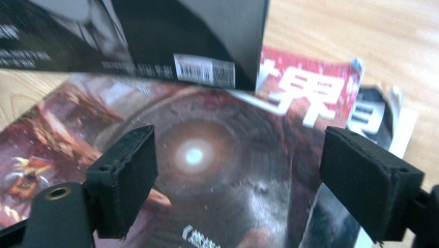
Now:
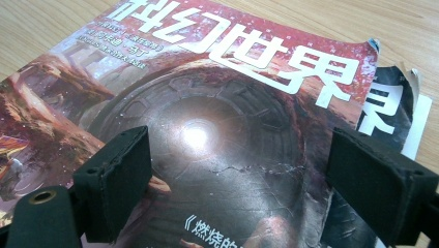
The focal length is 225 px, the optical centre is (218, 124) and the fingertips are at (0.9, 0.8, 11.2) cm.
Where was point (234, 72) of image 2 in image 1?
[229, 95]
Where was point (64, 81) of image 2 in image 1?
[81, 106]
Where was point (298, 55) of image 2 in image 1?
[288, 76]
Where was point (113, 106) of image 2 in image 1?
[122, 129]
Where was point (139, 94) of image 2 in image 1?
[144, 117]
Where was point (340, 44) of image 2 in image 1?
[327, 64]
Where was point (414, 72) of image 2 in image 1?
[395, 91]
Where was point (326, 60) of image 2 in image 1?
[314, 80]
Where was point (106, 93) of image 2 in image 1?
[116, 117]
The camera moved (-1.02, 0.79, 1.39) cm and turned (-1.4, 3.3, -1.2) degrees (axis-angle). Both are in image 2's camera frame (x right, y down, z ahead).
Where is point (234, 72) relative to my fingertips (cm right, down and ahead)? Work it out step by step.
In image 1: (229, 95)
Lens distortion: small
Without the rotation = (229, 95) rotated by (1.4, -3.3, 1.2) degrees = (217, 90)
Disparity in y = 90 - 72 = 18 px
Pixels from centre = 90 - 124 = -34 px
Depth = (focal length × move down - pixels from centre × move ahead) / disparity = (225 × 0.79 - (-34) × 1.39) / 18 = (177.75 - (-47.26)) / 18 = 225.01 / 18 = 12.5 cm
Right of the camera = (x - centre x) × depth / focal length = (234 - 218) × 12.5 / 225 = 0.9 cm
Down from the camera = (y - centre y) × depth / focal length = (72 - 124) × 12.5 / 225 = -2.9 cm
From the fingertips = (right, down, depth) - fingertips = (0.9, -2.9, 12.5) - (0.9, 0.8, 11.2) = (0.0, -3.7, 1.3) cm
Between the fingers? no
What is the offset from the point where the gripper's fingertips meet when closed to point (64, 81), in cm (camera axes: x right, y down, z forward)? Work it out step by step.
In image 1: (81, 106)
Lens distortion: small
Without the rotation = (81, 106) rotated by (1.4, -3.3, 1.2) degrees = (63, 97)
Disparity in y = 97 - 81 = 16 px
Pixels from centre = 97 - 124 = -27 px
Depth = (focal length × move down - pixels from centre × move ahead) / disparity = (225 × 0.79 - (-27) × 1.39) / 16 = (177.75 - (-37.53)) / 16 = 215.28 / 16 = 13.5 cm
Right of the camera = (x - centre x) × depth / focal length = (64 - 218) × 13.5 / 225 = -9.2 cm
Down from the camera = (y - centre y) × depth / focal length = (81 - 124) × 13.5 / 225 = -2.6 cm
From the fingertips = (right, down, depth) - fingertips = (-9.2, -2.6, 13.5) - (0.9, 0.8, 11.2) = (-10.1, -3.4, 2.3) cm
Between the fingers? no
